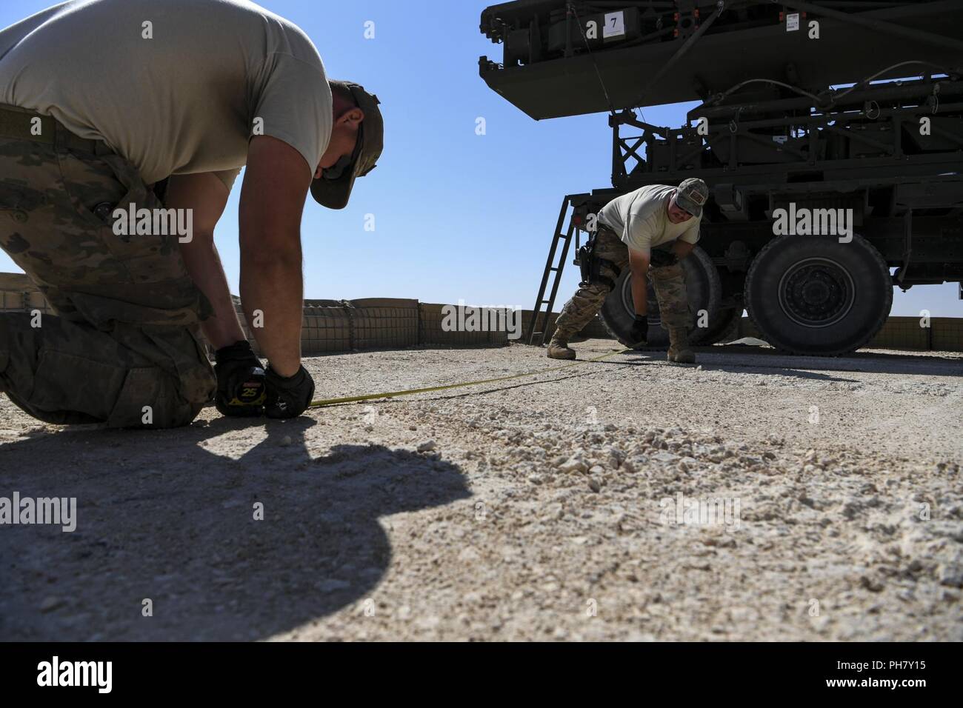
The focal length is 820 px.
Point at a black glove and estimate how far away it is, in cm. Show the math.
Location: (239, 381)
Edge pixels: (234, 343), (243, 414)
Apparent span = sqrt((243 - 234)**2 + (414 - 343)**2) = 72 px
Real span ~ 13.5 cm
Depth = focal length * real span / apparent span = 820 * 13.5 / 72 = 153.8 cm
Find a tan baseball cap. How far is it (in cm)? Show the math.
Location: (358, 159)
Edge pixels: (330, 208), (375, 96)
Apparent span = sqrt((375 - 330)**2 + (208 - 96)**2) = 121 px
Real span ~ 22.8 cm
Depth = focal length * real span / apparent span = 820 * 22.8 / 121 = 154.5 cm
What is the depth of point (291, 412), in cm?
152.3
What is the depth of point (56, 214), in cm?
127.8
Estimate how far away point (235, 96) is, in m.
1.333
